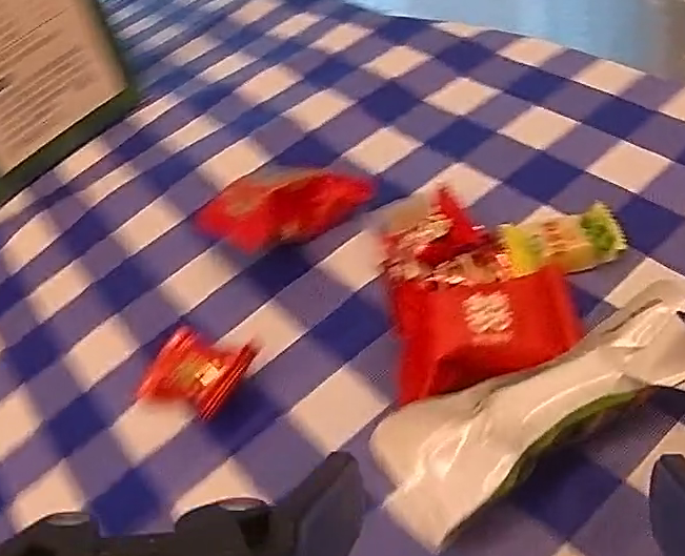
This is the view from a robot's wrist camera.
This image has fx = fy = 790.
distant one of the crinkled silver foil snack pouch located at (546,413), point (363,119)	point (363,119)
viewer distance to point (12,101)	43.8 cm
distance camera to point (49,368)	33.9 cm
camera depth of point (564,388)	23.2 cm
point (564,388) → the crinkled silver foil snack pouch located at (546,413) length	1.0 cm
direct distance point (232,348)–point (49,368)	10.0 cm
